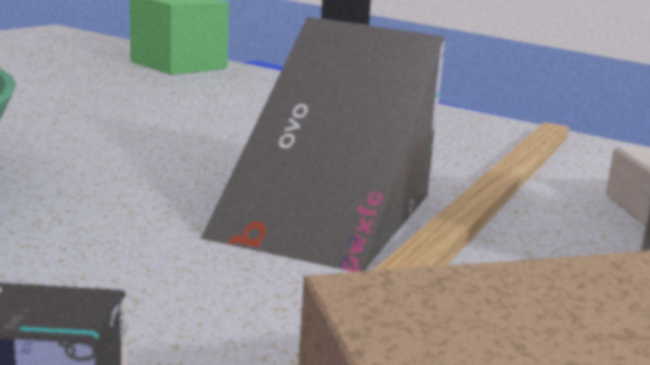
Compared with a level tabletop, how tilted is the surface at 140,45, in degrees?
90 degrees

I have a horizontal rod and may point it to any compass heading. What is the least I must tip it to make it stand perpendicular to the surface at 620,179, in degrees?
0 degrees

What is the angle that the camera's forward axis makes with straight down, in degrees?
71 degrees

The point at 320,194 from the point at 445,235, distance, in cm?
4 centimeters

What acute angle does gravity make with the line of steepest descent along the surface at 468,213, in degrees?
89 degrees

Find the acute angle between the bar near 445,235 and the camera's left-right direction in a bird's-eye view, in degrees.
62 degrees

